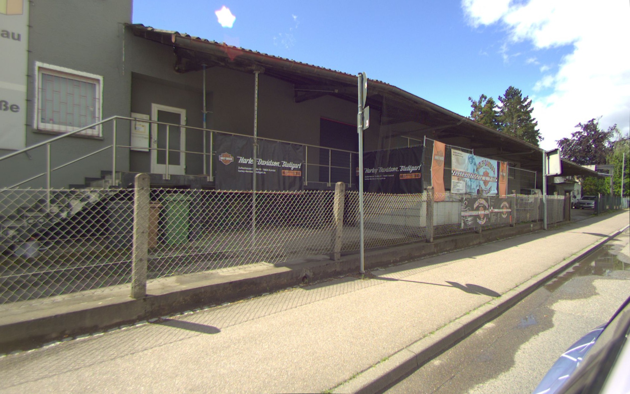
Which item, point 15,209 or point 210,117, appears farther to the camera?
point 210,117

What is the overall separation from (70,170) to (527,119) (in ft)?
239

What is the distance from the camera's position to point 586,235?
11.9 metres

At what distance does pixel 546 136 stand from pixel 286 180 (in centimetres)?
6824

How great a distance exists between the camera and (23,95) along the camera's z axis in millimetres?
6740

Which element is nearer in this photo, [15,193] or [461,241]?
[15,193]

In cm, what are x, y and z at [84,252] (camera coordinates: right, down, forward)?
(-416, 105, 598)

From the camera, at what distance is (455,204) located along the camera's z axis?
1076 cm

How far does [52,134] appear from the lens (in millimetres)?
7033

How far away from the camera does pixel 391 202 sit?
10155 mm

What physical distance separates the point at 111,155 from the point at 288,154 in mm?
4373

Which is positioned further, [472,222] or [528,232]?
[528,232]

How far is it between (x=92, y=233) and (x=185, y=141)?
6.75 m

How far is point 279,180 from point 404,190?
12.5ft

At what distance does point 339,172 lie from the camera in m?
13.5

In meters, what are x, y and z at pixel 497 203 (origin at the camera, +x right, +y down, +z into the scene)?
(5.88, 0.32, 10.27)

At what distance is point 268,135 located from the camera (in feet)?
35.4

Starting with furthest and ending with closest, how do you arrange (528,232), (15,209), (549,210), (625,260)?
1. (549,210)
2. (528,232)
3. (625,260)
4. (15,209)

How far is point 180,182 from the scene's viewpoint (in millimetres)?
7285

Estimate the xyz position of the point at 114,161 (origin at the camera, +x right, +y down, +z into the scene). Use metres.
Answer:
(-4.72, -0.73, 7.82)

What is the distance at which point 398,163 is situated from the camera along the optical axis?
9941 mm

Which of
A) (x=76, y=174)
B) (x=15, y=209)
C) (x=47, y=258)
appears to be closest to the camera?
(x=47, y=258)

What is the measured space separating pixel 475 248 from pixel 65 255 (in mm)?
8942
